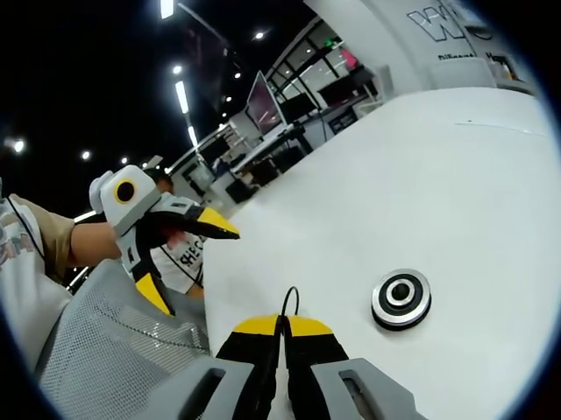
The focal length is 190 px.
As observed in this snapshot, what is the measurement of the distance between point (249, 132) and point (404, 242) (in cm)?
440.5

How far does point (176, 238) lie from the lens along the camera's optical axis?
0.691 ft

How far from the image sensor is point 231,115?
380.7 cm

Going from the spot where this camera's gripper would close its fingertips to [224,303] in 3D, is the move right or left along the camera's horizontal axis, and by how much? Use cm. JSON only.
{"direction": "left", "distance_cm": 8.2}

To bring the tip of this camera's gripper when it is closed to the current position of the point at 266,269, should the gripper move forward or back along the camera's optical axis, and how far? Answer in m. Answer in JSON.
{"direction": "forward", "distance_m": 0.112}

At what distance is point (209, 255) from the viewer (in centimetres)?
40.2

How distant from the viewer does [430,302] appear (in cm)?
8.5

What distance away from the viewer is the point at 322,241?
21.4cm

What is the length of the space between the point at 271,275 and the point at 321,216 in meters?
0.11

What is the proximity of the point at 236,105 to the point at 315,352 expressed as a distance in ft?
15.01

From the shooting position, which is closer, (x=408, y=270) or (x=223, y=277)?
(x=408, y=270)

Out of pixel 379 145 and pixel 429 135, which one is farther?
pixel 379 145

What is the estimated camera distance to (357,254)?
0.17m

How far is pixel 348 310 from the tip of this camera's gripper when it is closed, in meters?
0.05

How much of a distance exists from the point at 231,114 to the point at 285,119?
411.1 centimetres

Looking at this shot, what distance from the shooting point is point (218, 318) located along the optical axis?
0.678 feet

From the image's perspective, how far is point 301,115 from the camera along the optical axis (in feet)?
6.48

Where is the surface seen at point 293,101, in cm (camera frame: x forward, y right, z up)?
(191.9, 13.1, 147.2)

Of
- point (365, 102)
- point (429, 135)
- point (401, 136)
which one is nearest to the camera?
point (429, 135)

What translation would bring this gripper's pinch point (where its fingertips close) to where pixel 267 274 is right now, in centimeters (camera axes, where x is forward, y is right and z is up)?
(10.1, -2.2, -0.4)

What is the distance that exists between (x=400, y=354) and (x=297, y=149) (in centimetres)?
222.5

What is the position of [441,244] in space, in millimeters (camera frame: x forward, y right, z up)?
(113, 134, -19)

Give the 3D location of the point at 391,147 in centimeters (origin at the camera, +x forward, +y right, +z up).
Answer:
(29.5, 21.2, 14.6)

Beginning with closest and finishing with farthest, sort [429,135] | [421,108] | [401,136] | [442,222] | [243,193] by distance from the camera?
[442,222]
[429,135]
[401,136]
[421,108]
[243,193]

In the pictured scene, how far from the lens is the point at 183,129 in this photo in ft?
10.13

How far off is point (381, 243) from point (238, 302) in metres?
0.18

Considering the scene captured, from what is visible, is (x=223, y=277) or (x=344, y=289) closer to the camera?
(x=344, y=289)
